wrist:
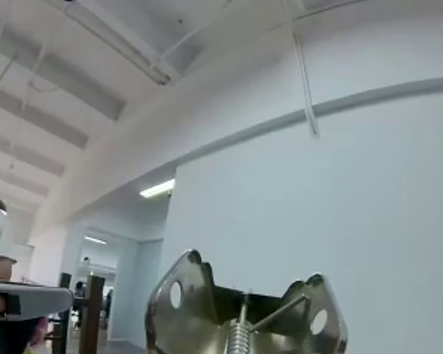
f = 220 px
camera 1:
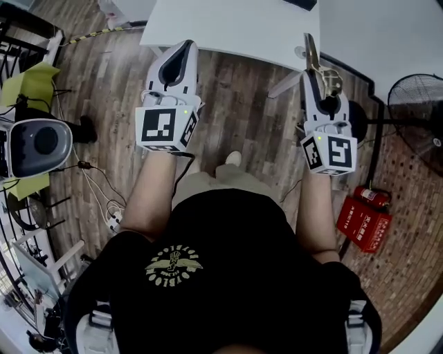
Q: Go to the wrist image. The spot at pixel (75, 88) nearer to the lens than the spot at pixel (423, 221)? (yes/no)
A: No.
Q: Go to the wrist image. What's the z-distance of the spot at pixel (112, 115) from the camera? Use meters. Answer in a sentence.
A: It's roughly 3.43m from the lens.
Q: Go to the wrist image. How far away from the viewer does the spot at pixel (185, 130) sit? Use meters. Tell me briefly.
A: Somewhere near 1.85m.
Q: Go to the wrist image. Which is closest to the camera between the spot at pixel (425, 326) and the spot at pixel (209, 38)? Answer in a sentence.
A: Pretty sure it's the spot at pixel (425, 326).
